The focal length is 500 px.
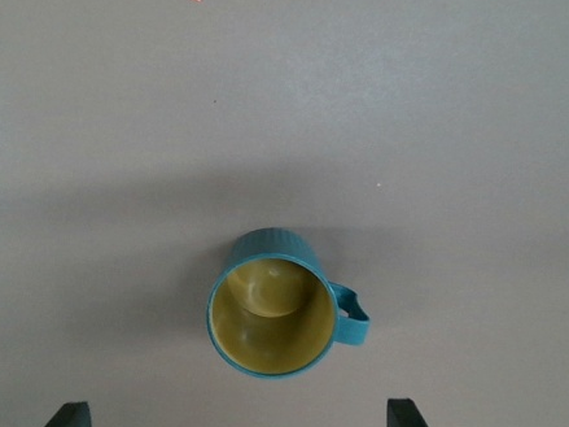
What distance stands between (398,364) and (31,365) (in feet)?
0.999

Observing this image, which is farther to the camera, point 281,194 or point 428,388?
point 428,388

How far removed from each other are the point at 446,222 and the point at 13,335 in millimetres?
361

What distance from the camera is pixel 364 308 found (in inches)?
15.86

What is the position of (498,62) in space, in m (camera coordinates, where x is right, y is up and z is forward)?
(0.156, 0.110, 0.371)

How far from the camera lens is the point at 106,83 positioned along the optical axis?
37.0 cm

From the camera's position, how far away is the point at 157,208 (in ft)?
1.268

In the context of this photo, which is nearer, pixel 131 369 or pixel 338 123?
pixel 338 123

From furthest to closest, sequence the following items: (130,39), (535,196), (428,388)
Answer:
(428,388), (535,196), (130,39)

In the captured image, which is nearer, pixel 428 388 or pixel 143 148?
pixel 143 148

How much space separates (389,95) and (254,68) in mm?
101

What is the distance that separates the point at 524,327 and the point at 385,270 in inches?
4.90

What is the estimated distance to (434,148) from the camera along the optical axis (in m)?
0.381

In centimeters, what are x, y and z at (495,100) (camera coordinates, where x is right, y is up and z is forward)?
(15.6, 8.3, 37.6)

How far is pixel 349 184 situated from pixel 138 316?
19.9 centimetres

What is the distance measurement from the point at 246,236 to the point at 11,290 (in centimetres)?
19.8

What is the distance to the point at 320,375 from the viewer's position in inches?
16.24

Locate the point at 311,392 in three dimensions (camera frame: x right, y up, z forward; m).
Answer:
(0.023, -0.149, 0.415)

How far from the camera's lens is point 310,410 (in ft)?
1.370

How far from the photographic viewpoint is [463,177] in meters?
0.385

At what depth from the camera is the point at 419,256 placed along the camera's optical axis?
0.396 m

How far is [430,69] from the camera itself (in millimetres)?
371

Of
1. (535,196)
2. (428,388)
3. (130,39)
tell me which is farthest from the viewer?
(428,388)
